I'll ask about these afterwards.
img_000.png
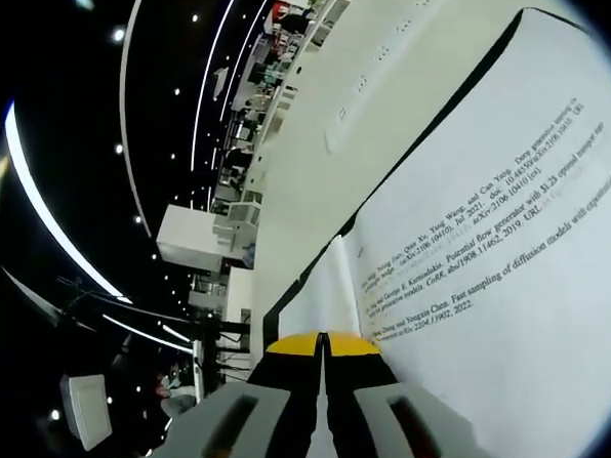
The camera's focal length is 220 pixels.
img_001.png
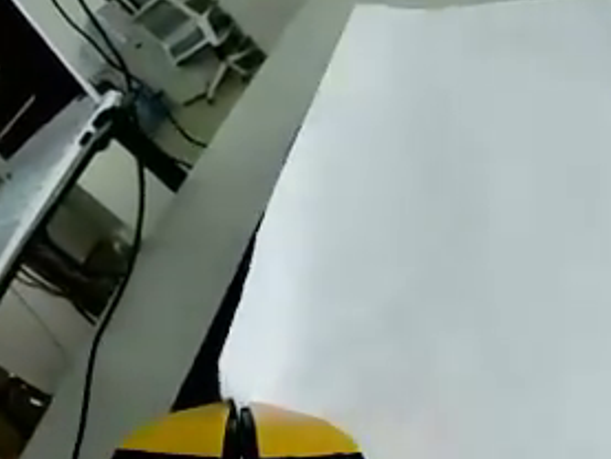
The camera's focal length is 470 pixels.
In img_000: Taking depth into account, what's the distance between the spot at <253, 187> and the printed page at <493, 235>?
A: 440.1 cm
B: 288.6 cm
B
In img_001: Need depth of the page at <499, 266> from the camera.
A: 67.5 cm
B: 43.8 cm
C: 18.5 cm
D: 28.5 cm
C
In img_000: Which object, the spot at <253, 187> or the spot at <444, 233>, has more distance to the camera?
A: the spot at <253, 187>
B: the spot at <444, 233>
A
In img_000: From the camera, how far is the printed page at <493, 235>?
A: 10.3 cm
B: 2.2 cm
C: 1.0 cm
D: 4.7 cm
D
